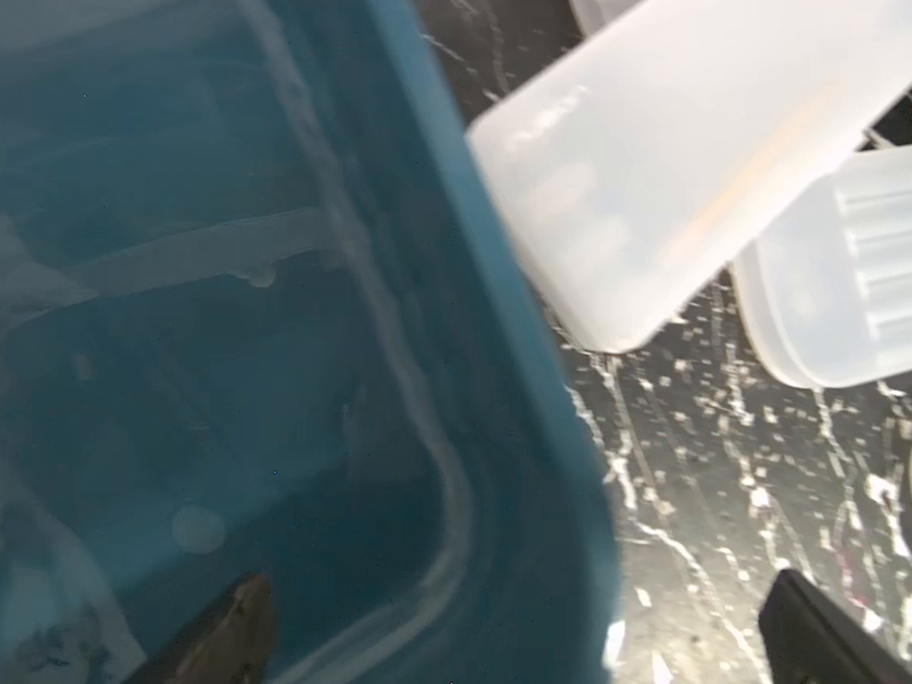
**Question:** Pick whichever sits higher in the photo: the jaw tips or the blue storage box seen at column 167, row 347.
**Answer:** The blue storage box seen at column 167, row 347 is higher in the photo.

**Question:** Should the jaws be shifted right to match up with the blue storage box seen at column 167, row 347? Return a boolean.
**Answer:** False

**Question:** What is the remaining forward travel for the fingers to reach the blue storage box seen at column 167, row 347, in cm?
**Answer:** 6.5 cm from the fingertips.

